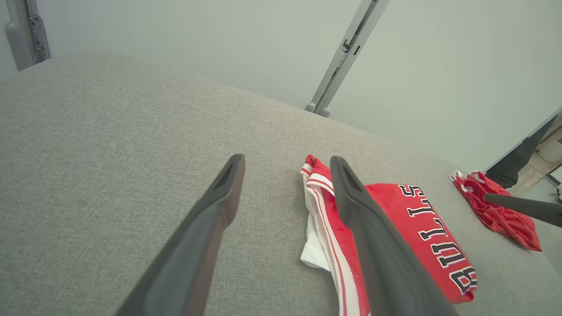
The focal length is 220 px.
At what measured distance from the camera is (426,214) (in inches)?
11.41

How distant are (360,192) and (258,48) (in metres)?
0.769

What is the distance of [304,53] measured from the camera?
2.510ft

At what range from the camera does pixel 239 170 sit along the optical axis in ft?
0.311

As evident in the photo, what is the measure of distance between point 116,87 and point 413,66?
93.0 cm

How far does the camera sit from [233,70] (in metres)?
0.789

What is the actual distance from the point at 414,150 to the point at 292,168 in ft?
1.440

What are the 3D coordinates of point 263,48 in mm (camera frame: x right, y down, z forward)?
(-66, -354, 747)

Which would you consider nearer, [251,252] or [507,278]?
[251,252]

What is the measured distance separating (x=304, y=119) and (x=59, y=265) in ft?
1.340

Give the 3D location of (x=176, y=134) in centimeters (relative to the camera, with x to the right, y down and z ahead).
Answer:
(-14.1, -2.0, 28.3)

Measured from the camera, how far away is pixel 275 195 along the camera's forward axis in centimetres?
26.8

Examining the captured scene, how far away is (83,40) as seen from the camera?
0.696 meters

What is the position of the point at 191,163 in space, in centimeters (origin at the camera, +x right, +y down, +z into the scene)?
(-11.0, 1.7, 25.7)

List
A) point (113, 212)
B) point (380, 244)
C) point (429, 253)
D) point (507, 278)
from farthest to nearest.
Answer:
1. point (507, 278)
2. point (429, 253)
3. point (113, 212)
4. point (380, 244)

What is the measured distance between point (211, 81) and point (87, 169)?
0.947ft

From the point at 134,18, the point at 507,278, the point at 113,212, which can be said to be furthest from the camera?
the point at 134,18

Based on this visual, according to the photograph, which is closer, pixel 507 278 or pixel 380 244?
pixel 380 244

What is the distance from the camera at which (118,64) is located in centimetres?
37.1

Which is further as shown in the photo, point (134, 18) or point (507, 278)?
point (134, 18)

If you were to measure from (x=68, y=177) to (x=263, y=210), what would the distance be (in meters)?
0.196

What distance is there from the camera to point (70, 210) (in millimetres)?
178

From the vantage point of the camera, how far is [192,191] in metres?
0.232
